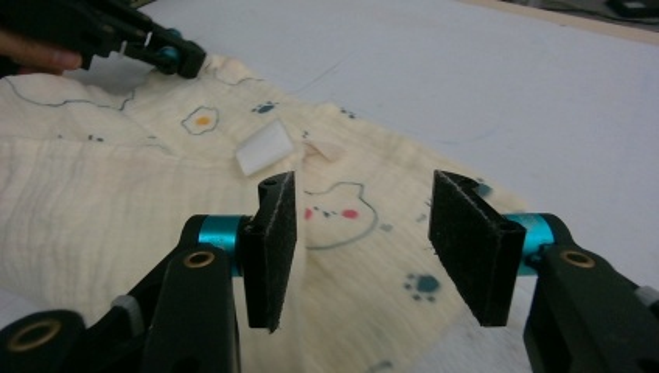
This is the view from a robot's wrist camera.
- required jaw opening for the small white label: 0.02 m
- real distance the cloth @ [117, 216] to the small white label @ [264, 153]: 0.08 m
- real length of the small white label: 0.03 m
